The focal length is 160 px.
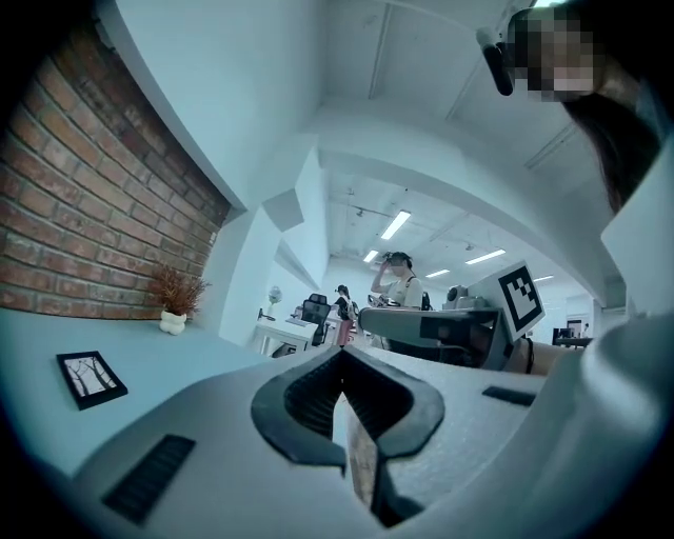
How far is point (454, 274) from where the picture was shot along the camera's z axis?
13.167 ft

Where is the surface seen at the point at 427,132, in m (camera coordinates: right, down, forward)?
(0.883, -1.368, 1.171)

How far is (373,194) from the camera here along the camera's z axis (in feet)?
8.719

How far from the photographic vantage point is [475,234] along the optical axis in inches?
106.49

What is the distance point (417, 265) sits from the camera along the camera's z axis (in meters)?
4.610

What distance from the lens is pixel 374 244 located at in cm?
437.9

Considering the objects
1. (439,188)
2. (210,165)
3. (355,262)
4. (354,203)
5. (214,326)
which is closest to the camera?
(210,165)

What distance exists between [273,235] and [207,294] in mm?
579

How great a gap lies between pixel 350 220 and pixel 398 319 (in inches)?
143.91

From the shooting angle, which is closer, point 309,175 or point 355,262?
point 309,175

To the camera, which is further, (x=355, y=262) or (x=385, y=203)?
(x=355, y=262)

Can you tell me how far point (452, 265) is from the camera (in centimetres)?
407.8

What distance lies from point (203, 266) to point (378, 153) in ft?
4.706

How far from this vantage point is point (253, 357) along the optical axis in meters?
0.563

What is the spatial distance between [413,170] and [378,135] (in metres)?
0.460

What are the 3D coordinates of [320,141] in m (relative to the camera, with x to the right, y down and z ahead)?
(-0.144, -1.039, 1.089)

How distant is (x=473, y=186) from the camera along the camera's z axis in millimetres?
1071

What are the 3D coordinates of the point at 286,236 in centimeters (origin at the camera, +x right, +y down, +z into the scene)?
(-48.1, -30.7, 143.5)

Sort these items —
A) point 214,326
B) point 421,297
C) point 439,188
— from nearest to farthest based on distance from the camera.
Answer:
point 214,326, point 439,188, point 421,297

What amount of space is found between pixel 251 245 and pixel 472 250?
448.2 cm

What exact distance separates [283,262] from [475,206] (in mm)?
2217

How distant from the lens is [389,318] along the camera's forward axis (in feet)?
0.463
